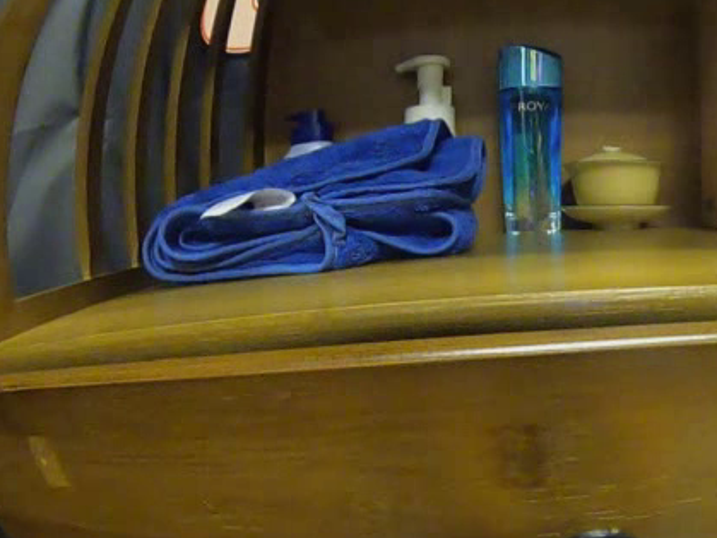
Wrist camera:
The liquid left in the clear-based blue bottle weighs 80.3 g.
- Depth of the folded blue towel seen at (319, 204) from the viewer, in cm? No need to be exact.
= 30
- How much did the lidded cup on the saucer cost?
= Can't tell from the photo.
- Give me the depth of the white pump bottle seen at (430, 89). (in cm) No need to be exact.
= 49
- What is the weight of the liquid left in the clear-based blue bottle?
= 80.3 g
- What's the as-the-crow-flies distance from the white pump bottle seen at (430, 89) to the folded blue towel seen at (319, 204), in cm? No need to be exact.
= 25
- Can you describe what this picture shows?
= A folded blue towel sits on a wooden shelf with pump bottles behind it, and a shiny blue bottle and a lidded cup on a saucer to its right.
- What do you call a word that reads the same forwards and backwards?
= A word that reads the same both ways is called a palindrome.
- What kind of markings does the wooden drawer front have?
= It has wood grain with a few darker and lighter patches.
